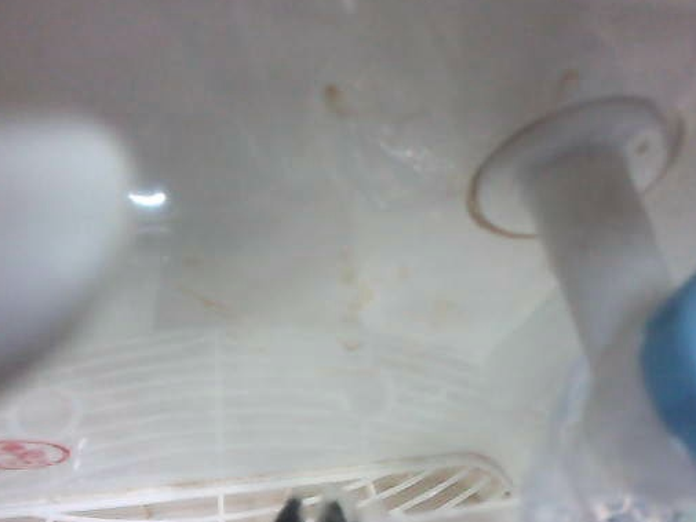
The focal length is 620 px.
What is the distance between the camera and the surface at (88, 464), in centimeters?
19.0 cm
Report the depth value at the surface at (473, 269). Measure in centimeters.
12.1 cm
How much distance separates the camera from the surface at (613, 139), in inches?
3.6 in
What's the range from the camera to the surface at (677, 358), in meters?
0.062 m
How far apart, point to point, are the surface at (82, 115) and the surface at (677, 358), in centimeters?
7.0 cm
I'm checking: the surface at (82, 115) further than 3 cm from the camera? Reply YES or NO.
YES
